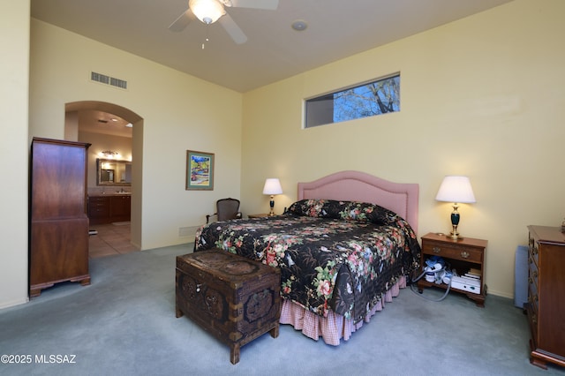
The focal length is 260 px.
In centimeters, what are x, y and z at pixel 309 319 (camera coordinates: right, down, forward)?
(21, 105, 203)

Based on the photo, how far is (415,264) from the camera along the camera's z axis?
10.1 ft

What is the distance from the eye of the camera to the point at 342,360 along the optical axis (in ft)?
5.81

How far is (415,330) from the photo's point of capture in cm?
215

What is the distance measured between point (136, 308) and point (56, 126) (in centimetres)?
290

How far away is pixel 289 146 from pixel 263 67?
1.47 m

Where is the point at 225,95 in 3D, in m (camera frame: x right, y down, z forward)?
(-1.25, -2.03, 5.62)

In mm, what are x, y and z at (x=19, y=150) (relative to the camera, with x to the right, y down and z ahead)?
(-2543, -363, 2475)

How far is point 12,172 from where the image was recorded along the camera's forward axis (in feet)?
8.02

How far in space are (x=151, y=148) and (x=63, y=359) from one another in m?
3.48

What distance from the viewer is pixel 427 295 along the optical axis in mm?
2873

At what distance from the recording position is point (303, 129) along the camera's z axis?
477cm

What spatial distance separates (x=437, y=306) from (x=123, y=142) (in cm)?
965

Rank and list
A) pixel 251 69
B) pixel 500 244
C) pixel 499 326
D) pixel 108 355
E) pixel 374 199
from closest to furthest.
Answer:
1. pixel 108 355
2. pixel 499 326
3. pixel 500 244
4. pixel 374 199
5. pixel 251 69

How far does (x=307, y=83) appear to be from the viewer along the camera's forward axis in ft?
15.3

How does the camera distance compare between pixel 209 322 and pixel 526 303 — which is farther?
pixel 526 303

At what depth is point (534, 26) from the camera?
2.68m

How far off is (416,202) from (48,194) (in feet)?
14.4

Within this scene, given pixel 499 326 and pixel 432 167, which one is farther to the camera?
pixel 432 167

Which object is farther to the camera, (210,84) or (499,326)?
(210,84)

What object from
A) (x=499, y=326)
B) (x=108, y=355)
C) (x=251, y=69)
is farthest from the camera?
(x=251, y=69)

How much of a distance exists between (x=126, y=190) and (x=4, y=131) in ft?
22.2

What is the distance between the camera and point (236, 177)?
19.3ft
